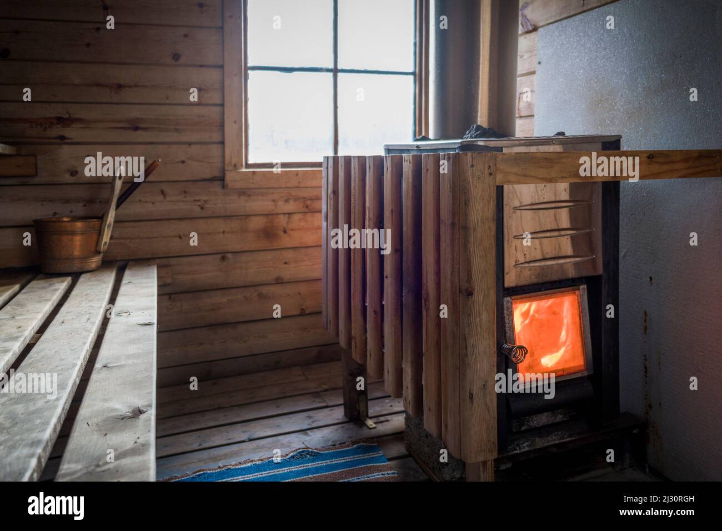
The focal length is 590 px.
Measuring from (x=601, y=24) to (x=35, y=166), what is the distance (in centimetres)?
241

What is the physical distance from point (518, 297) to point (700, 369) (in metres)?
0.71

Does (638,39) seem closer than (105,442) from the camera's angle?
No

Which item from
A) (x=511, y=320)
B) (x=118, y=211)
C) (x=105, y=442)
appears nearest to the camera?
(x=105, y=442)

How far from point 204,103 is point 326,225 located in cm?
92

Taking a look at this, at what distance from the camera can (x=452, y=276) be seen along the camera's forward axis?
1.50 meters

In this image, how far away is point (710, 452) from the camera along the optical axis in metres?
1.85

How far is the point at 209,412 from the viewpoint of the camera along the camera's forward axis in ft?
8.68

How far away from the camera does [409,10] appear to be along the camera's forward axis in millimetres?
3303

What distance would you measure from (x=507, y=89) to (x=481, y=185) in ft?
3.10

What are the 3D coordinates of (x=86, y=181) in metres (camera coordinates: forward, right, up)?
(2.67, -1.25, 0.38)

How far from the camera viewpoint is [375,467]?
2119 mm

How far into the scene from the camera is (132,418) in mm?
1081

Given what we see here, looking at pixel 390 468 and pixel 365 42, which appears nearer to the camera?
pixel 390 468

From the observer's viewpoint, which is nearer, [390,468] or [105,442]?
[105,442]

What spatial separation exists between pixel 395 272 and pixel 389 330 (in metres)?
0.19

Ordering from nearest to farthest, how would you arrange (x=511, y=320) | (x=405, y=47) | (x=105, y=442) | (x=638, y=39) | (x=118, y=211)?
(x=105, y=442), (x=511, y=320), (x=638, y=39), (x=118, y=211), (x=405, y=47)

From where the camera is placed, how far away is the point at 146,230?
110 inches

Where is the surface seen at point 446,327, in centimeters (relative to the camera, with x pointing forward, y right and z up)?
(155, 23, -16)

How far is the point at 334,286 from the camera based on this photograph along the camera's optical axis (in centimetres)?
248

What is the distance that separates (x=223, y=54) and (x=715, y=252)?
7.37 ft

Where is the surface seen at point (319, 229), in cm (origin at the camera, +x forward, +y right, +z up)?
(313, -22, 19)

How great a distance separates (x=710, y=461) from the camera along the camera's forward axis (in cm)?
185
